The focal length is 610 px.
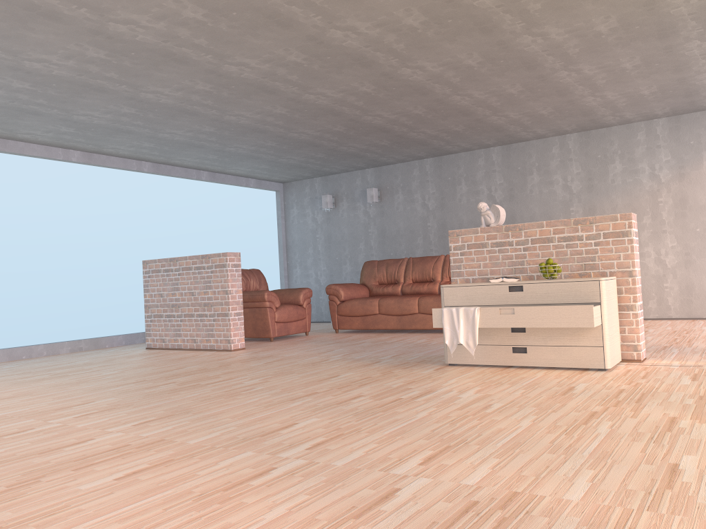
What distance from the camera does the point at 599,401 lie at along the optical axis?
312cm

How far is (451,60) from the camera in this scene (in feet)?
16.7

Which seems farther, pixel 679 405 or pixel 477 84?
pixel 477 84

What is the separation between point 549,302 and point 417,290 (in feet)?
12.7

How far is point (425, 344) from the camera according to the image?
6151 millimetres

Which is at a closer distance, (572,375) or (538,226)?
(572,375)

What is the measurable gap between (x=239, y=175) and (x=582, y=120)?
5242 millimetres

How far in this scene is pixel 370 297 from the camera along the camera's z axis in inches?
312

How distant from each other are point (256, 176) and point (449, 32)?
5.98 m

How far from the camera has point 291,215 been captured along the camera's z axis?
10709 millimetres

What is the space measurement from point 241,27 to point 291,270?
265 inches

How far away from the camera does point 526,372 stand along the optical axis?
13.5 ft

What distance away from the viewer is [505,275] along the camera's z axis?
4824 millimetres

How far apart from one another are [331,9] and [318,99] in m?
1.96

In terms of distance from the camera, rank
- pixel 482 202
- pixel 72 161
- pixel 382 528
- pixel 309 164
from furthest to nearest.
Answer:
pixel 309 164 > pixel 72 161 > pixel 482 202 > pixel 382 528

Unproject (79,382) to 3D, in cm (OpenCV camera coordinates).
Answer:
(-214, 92, 478)

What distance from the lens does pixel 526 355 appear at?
4274 millimetres

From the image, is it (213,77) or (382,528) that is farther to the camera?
(213,77)

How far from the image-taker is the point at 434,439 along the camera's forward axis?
2560 mm

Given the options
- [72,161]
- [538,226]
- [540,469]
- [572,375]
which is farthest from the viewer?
[72,161]

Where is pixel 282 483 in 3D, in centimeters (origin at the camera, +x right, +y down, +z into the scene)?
(-24, 75, 209)

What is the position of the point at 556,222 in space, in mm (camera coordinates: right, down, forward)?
(1528, -319, 4601)

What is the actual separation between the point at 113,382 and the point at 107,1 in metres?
2.71
